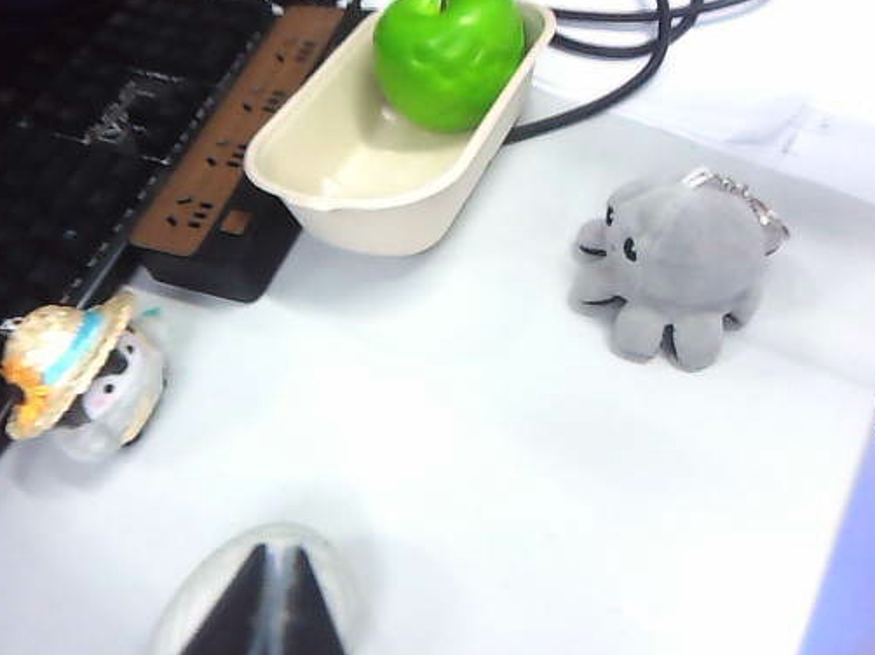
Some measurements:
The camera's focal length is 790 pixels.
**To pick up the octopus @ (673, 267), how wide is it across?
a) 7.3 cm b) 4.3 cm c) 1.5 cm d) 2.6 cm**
a

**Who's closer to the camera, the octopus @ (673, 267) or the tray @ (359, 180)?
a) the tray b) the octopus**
b

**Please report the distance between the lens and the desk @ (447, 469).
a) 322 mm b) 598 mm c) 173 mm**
a

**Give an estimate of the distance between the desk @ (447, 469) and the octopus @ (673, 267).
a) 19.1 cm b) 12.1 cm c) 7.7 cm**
b

